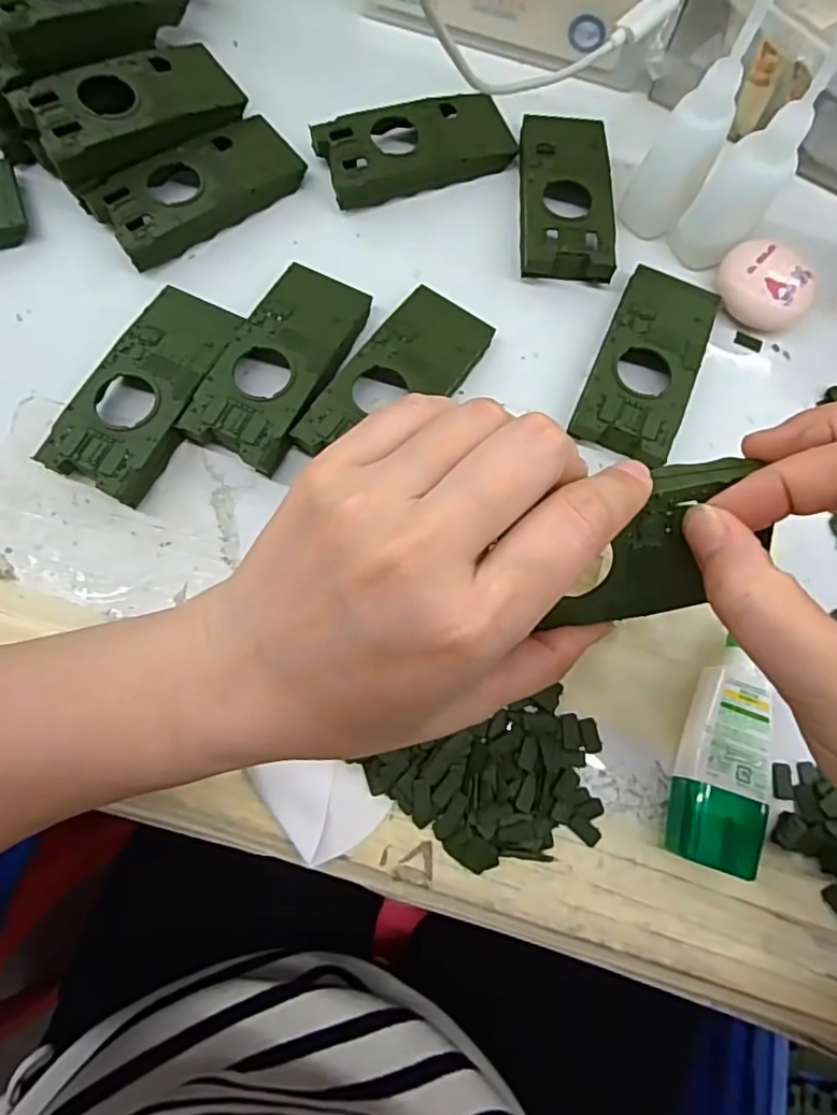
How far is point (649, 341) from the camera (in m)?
0.292
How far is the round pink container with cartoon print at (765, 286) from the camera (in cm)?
31.6
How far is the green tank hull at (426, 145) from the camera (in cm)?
33.4
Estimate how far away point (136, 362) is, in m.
0.276
